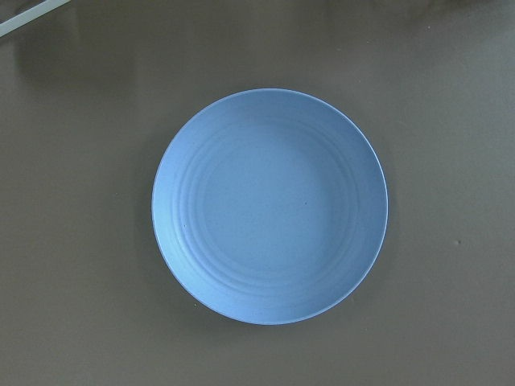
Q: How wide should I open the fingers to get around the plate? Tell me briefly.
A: About 9.0 inches, judging by the image.
